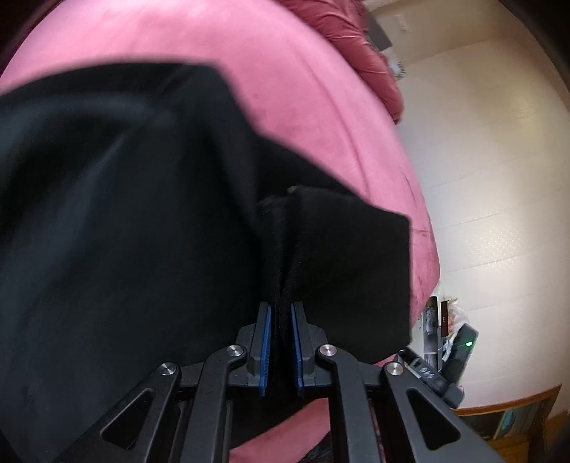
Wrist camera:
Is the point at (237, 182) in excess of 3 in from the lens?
yep

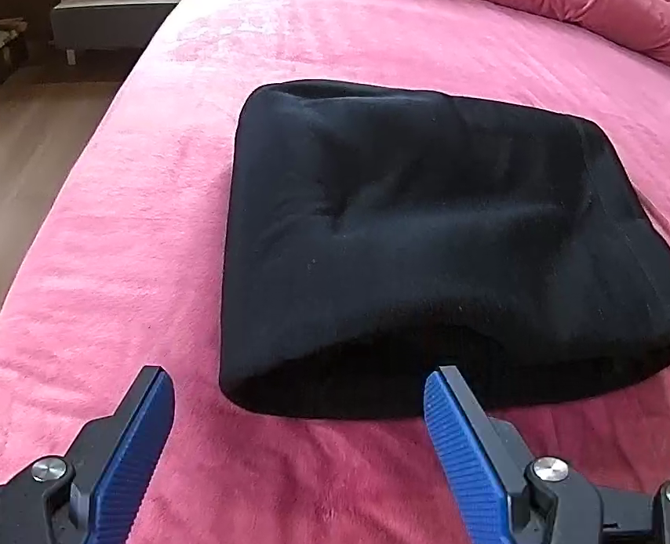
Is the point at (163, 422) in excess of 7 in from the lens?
nope

